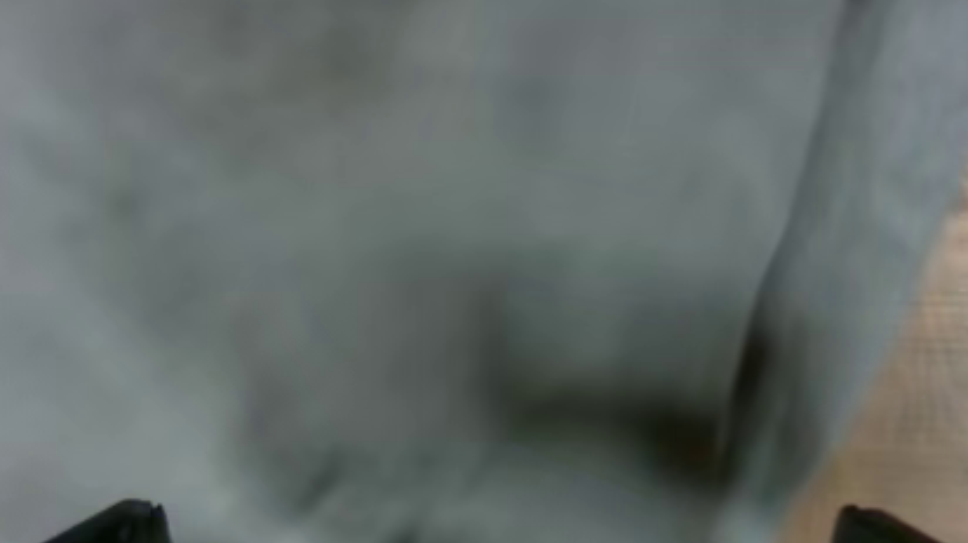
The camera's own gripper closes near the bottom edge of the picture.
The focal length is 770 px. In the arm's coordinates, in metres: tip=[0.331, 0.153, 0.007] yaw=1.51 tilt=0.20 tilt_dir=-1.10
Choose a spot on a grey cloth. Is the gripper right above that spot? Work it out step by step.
Grey cloth: pixel (358, 179)
Spot straight below the gripper: (518, 449)
Offset right in the picture ≈ -0.020 m
Offset up in the picture ≈ 0.040 m
Picture right, in the arm's axes = (cos(yaw), sin(yaw)) = (cos(1.51), sin(1.51)) = (0.061, 0.998)
Picture up, in the arm's axes = (-sin(yaw), cos(yaw)) = (-0.998, 0.061)
Move = offset right × picture right + offset up × picture up = -0.020 × (0.061, 0.998) + 0.040 × (-0.998, 0.061) = (-0.041, -0.018) m
Goal = tip + move = (0.331, 0.153) + (-0.041, -0.018) = (0.290, 0.135) m
Distance to move = √((-0.041)² + (-0.018)²) = 0.045 m
Lined up (within 0.02 m)? 0.045 ≥ 0.02, so no
